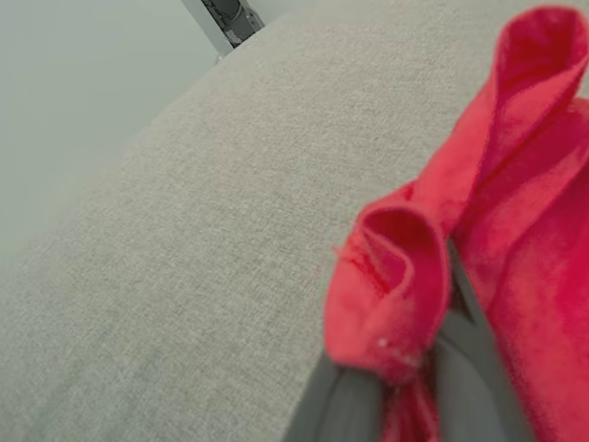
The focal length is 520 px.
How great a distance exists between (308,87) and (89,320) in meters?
0.210

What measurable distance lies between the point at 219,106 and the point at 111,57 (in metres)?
0.497

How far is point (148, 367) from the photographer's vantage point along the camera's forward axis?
26.0 centimetres

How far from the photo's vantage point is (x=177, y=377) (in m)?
0.243

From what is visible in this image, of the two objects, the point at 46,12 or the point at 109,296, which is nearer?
the point at 109,296

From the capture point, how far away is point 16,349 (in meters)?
0.350

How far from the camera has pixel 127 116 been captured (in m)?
0.902

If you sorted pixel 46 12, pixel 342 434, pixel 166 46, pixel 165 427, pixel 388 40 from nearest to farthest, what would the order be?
pixel 342 434, pixel 165 427, pixel 388 40, pixel 46 12, pixel 166 46

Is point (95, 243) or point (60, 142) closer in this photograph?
point (95, 243)

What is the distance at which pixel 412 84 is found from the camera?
1.012ft

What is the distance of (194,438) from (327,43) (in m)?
0.331

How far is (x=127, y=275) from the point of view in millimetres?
328

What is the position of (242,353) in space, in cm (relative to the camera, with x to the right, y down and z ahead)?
(-2.1, 5.6, 22.9)

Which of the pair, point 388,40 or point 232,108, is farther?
point 232,108

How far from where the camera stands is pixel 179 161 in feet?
1.334

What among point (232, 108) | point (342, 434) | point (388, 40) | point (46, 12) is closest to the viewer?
point (342, 434)

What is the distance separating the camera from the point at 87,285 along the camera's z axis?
0.348 meters

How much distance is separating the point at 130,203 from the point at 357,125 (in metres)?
0.183

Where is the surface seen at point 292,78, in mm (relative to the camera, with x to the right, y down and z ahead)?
(-1, -114, 416)

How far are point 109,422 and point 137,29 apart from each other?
76.0 centimetres

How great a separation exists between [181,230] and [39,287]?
4.92 inches

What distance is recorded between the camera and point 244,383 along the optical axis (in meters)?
0.217

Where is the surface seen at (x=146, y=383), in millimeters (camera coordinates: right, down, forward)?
(-66, 74, 254)
